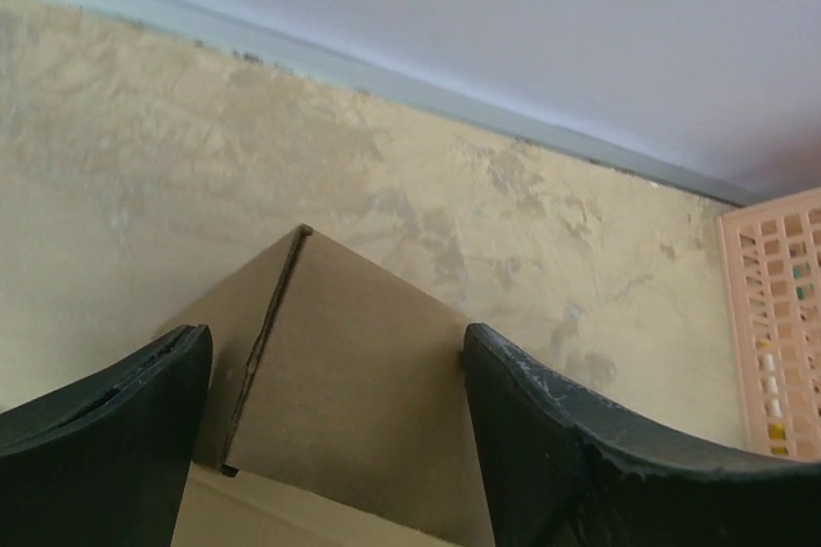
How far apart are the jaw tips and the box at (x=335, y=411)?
About 1.0 inches from the box at (x=335, y=411).
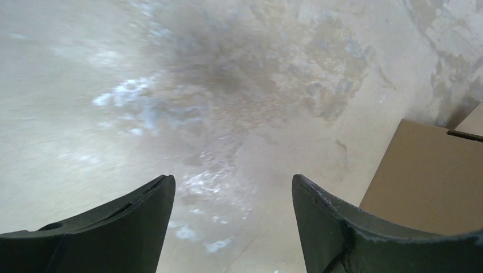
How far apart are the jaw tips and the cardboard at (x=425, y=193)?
About 7.5 inches from the cardboard at (x=425, y=193).
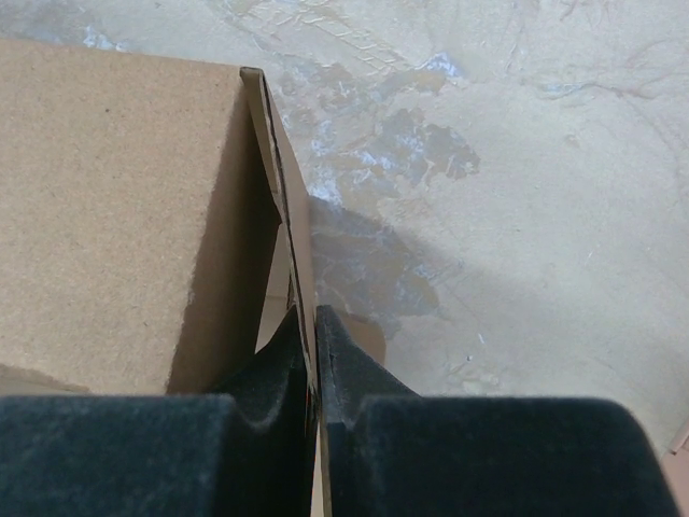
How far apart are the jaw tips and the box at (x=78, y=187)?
About 3.2 inches from the box at (x=78, y=187).
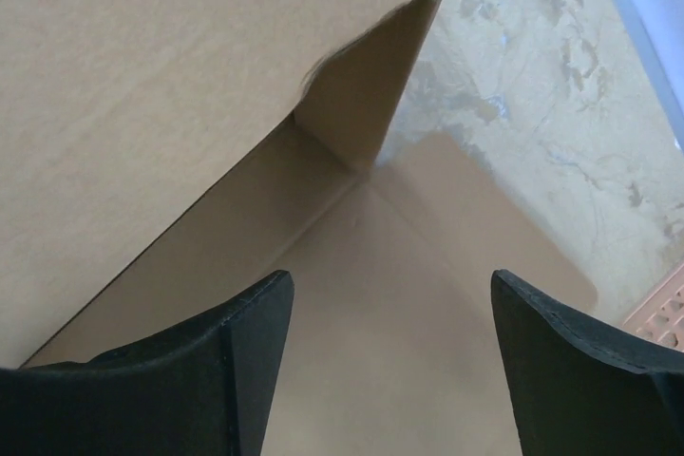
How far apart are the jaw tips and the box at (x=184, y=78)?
About 7.0 inches from the box at (x=184, y=78).
